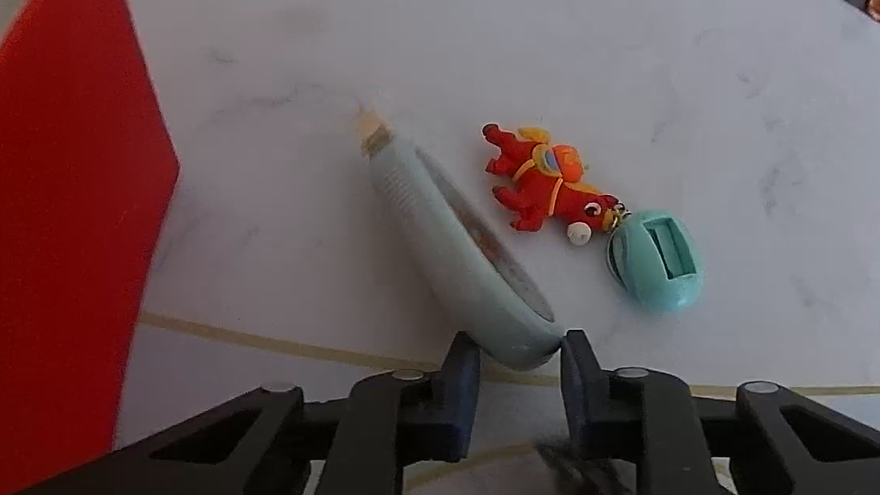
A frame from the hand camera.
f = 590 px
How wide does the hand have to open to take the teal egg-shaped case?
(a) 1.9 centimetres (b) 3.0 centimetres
(b) 3.0 centimetres
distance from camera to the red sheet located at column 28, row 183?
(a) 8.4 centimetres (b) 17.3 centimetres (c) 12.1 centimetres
(a) 8.4 centimetres
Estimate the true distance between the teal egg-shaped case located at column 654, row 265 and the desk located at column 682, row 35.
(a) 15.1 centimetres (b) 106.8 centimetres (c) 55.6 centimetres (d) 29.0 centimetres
(a) 15.1 centimetres
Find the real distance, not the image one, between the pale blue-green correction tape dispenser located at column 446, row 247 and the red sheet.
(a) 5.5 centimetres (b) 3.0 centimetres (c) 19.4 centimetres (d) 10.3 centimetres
(d) 10.3 centimetres
